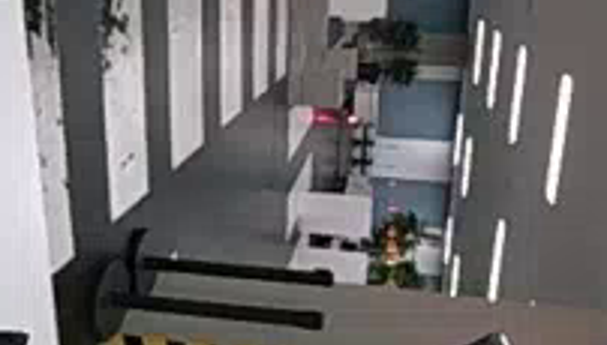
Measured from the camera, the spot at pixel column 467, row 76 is 11732 mm away.
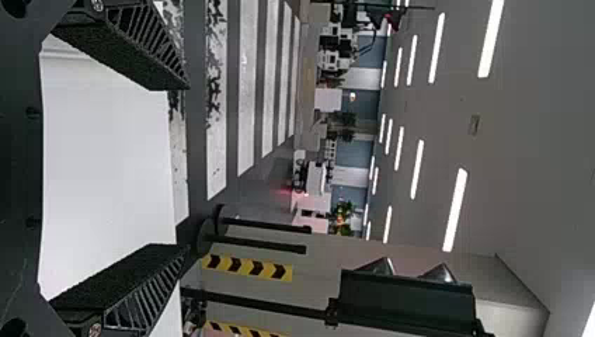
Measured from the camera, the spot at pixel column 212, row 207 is 2759 mm away.
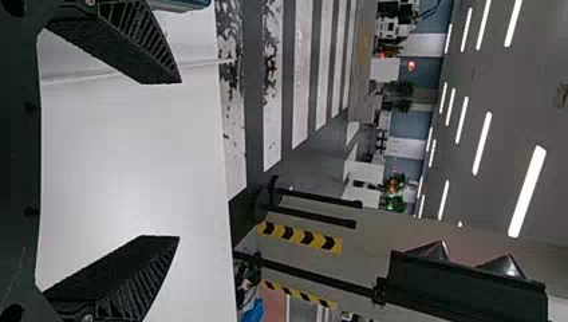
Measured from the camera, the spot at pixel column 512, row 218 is 3839 mm away.
